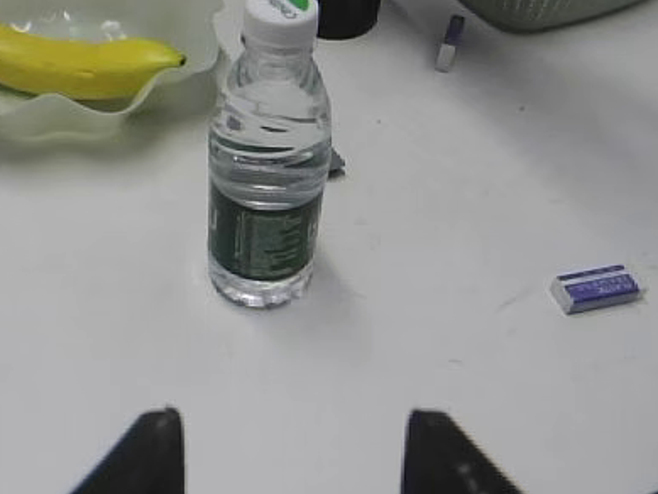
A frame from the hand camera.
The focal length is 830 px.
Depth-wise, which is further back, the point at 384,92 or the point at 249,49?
Probably the point at 384,92.
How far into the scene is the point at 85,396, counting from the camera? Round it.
Its depth is about 16in.
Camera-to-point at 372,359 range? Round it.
It's roughly 17in from the lens.
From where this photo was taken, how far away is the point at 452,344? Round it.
18in or so.
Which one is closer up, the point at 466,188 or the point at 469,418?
I'd say the point at 469,418.
